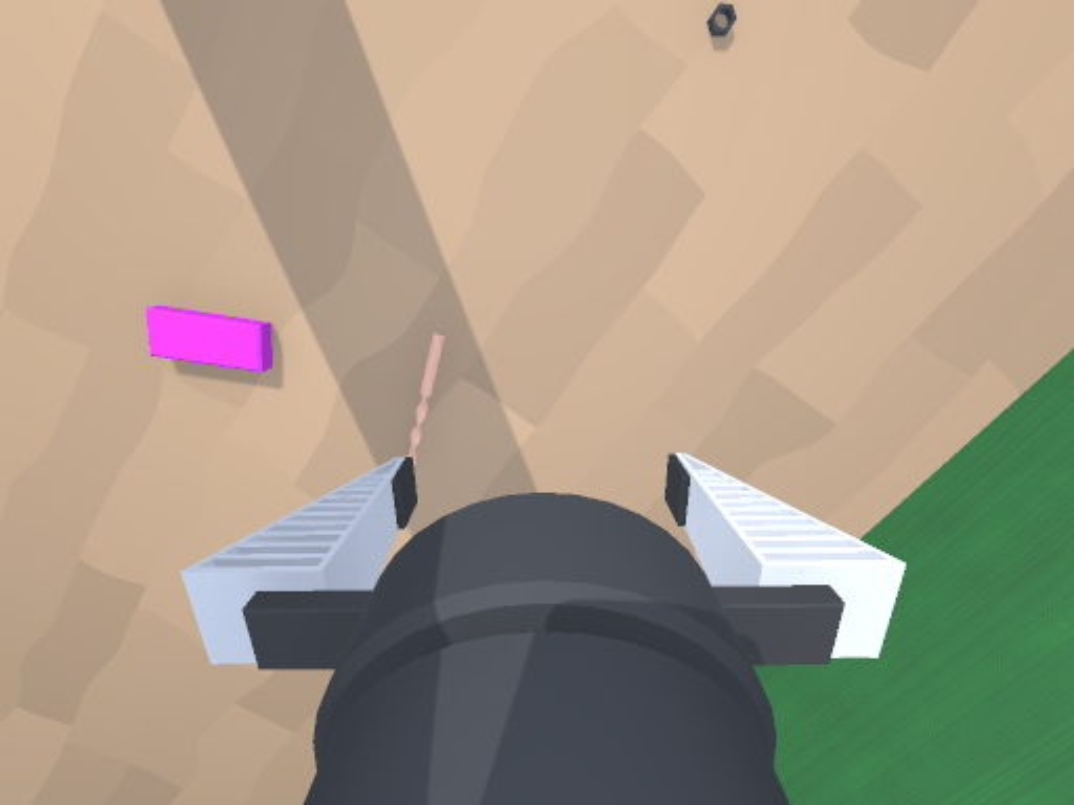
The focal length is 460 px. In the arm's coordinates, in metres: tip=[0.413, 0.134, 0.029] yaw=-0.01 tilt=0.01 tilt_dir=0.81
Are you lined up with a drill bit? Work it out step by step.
Drill bit: pixel (426, 388)
Spot straight below the gripper: (538, 390)
Error right in the image ≈ -0.059 m
Error up in the image ≈ 0.003 m
Image right, in the arm's axes = (cos(yaw), sin(yaw)) = (cos(-0.01), sin(-0.01)) = (1.000, -0.010)
Image up, in the arm's axes = (-sin(yaw), cos(yaw)) = (0.010, 1.000)
Move = error right × image right + error up × image up = -0.059 × (1.000, -0.010) + 0.003 × (0.010, 1.000) = (-0.059, 0.004) m
New position = tip + move = (0.413, 0.134) + (-0.059, 0.004) = (0.354, 0.138) m
Length of the move = √((-0.059)² + 0.004²) = 0.059 m
Lined up (within 0.02 m)? 0.059 ≥ 0.02, so no
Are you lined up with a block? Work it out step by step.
Block: pixel (210, 338)
Spot straight below the gripper: (538, 390)
Error right in the image ≈ -0.161 m
Error up in the image ≈ 0.033 m
Image right, in the arm's axes = (cos(yaw), sin(yaw)) = (cos(-0.01), sin(-0.01)) = (1.000, -0.010)
Image up, in the arm's axes = (-sin(yaw), cos(yaw)) = (0.010, 1.000)
Move = error right × image right + error up × image up = -0.161 × (1.000, -0.010) + 0.033 × (0.010, 1.000) = (-0.161, 0.035) m
New position = tip + move = (0.413, 0.134) + (-0.161, 0.035) = (0.252, 0.169) m
Length of the move = √((-0.161)² + 0.035²) = 0.165 m
Lined up (within 0.02 m)? 0.165 ≥ 0.02, so no
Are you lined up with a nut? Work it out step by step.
Nut: pixel (728, 15)
Spot straight below the gripper: (538, 390)
Error right in the image ≈ 0.082 m
Error up in the image ≈ 0.166 m
Image right, in the arm's axes = (cos(yaw), sin(yaw)) = (cos(-0.01), sin(-0.01)) = (1.000, -0.010)
Image up, in the arm's axes = (-sin(yaw), cos(yaw)) = (0.010, 1.000)
Move = error right × image right + error up × image up = 0.082 × (1.000, -0.010) + 0.166 × (0.010, 1.000) = (0.084, 0.165) m
New position = tip + move = (0.413, 0.134) + (0.084, 0.165) = (0.497, 0.299) m
Length of the move = √(0.084² + 0.165²) = 0.185 m
Lined up (within 0.02 m)? 0.185 ≥ 0.02, so no
